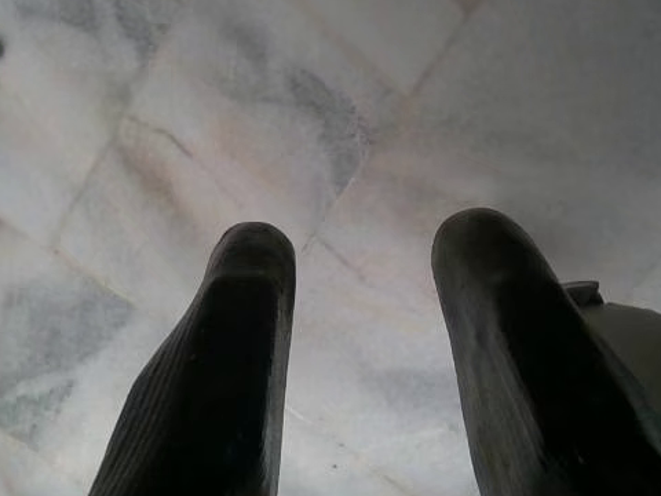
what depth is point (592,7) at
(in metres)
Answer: ~0.578 m
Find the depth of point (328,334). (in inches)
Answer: ~26.0 in
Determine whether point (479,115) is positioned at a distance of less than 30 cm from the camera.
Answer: no
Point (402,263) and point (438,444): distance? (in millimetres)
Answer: ~211 mm
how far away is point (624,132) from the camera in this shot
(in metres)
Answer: ~0.587 m
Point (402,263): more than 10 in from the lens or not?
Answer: yes
